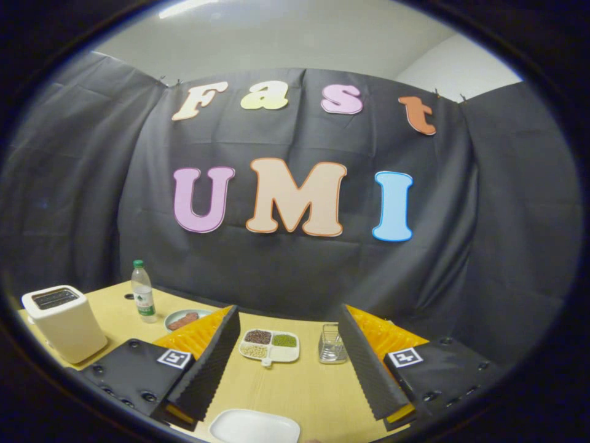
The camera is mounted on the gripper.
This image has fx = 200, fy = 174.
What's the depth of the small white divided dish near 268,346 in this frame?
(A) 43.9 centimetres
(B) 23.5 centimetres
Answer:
A
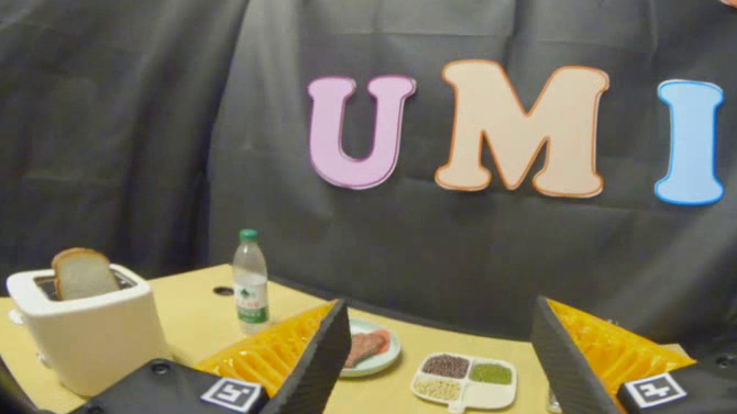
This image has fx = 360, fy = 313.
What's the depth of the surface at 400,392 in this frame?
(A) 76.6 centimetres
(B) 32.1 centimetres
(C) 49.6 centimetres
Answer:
C
